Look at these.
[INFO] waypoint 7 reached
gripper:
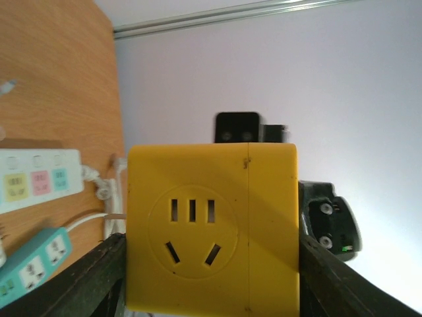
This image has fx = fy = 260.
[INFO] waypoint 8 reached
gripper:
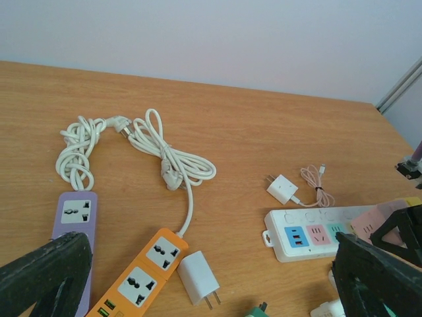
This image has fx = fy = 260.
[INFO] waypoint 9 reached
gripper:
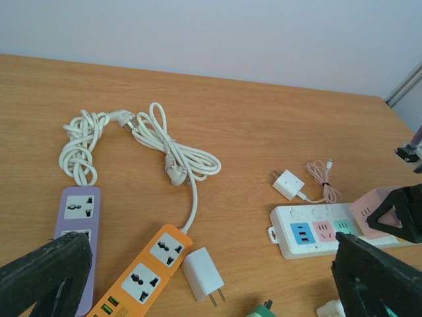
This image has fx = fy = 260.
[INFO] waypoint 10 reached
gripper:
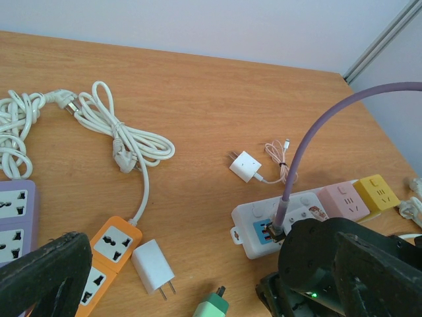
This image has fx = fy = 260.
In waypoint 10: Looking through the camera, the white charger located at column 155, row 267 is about 29.2 cm away.
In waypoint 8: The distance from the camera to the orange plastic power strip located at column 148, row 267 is 31.9 cm.
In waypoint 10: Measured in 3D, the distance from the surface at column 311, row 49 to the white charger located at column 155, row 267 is 71.7 cm.
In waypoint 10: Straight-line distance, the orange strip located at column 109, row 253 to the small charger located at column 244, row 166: 25.3 cm.
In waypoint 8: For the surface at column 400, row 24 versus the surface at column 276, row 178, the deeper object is the surface at column 400, row 24.
